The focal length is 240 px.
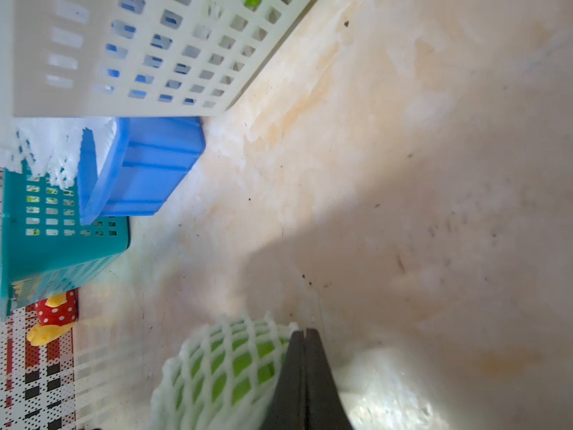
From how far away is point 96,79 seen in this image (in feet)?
0.352

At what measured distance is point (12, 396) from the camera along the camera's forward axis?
563mm

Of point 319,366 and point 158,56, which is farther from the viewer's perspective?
point 158,56

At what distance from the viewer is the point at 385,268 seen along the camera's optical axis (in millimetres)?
102

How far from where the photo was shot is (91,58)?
0.323 ft

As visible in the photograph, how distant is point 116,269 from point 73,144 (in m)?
0.234

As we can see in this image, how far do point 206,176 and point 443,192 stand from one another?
169mm

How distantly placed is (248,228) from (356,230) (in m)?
0.079

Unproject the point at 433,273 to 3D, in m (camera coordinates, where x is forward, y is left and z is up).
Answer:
(0.089, -0.056, -0.021)

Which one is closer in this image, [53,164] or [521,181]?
[521,181]

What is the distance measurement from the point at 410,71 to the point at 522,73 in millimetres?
36

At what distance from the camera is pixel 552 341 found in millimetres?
68

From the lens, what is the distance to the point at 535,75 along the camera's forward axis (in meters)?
0.070

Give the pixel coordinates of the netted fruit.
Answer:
[232, 368]

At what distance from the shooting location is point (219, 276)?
188 millimetres

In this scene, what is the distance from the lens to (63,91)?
0.105 m

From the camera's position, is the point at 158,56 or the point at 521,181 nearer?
the point at 521,181

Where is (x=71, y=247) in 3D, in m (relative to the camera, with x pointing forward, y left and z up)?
(0.272, 0.230, -0.032)
